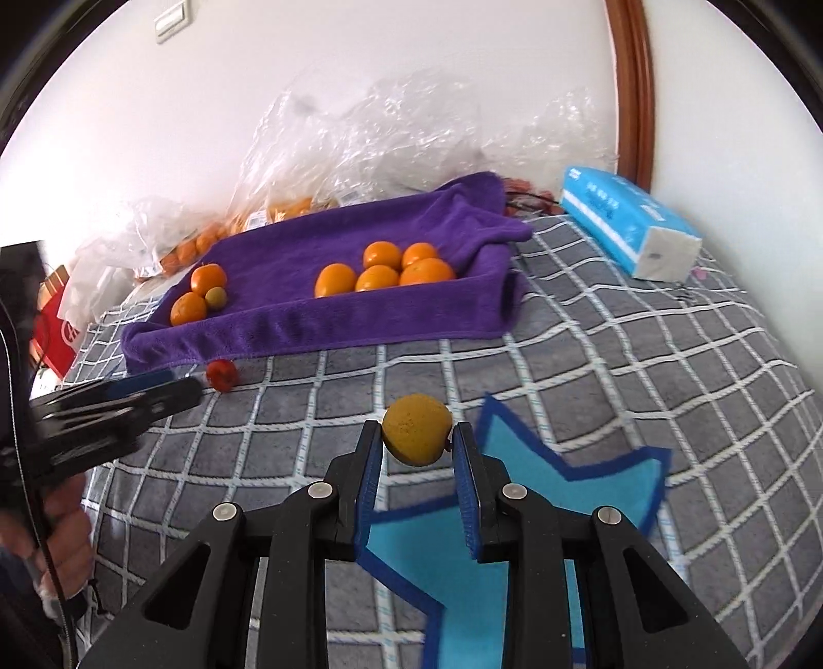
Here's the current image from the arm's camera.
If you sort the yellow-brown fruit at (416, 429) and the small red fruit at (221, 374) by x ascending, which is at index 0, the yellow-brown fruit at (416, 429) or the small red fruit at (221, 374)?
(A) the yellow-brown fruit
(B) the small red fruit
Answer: (B) the small red fruit
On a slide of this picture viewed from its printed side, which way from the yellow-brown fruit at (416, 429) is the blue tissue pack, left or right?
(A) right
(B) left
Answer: (A) right
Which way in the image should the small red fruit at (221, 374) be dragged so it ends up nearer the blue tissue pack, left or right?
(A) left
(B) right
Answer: (B) right
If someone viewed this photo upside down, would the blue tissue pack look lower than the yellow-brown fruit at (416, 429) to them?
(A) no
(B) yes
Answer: (B) yes
